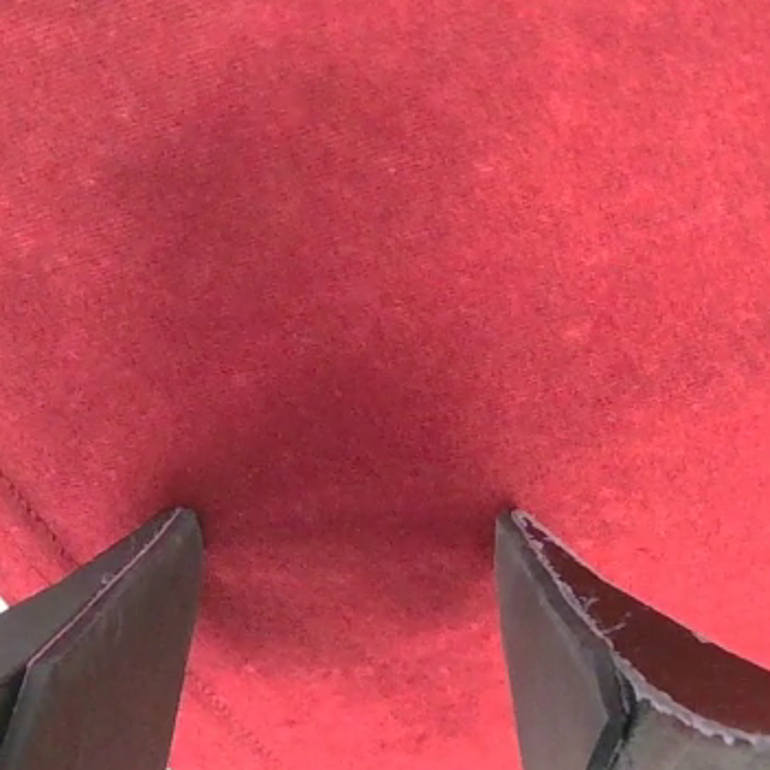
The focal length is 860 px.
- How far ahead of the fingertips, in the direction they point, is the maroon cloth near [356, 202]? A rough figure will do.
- 0.02 m from the fingertips.
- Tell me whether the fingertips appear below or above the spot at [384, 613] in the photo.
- In the photo, the fingertips are above the spot at [384, 613].
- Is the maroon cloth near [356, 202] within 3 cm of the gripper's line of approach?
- No
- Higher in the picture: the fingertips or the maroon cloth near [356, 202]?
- In the picture, the maroon cloth near [356, 202] appears higher than the fingertips.
